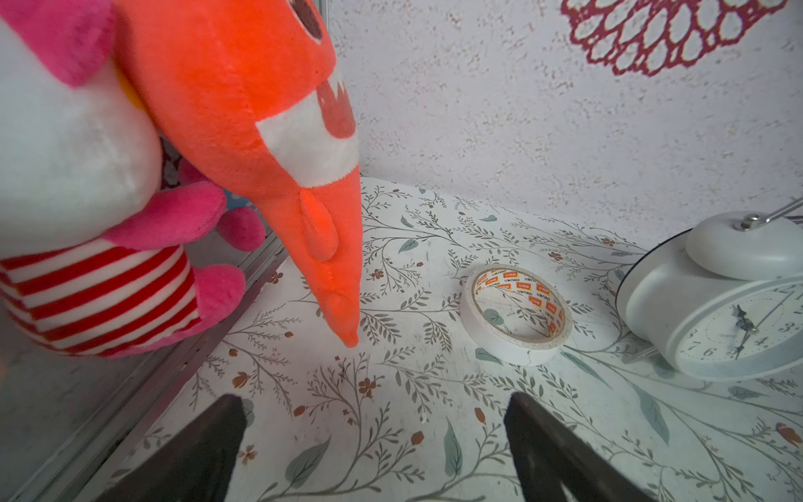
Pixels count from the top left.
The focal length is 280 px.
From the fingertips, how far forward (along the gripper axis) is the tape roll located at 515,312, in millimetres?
151
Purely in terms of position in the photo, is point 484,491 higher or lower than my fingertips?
lower
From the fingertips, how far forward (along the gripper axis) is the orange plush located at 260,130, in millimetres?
45
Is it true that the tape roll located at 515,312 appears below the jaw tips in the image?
no
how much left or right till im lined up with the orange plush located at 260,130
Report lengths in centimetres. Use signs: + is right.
-4.3
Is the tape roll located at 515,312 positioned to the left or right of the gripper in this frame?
right
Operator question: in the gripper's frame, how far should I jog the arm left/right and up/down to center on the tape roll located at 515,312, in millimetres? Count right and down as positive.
[128, 84]
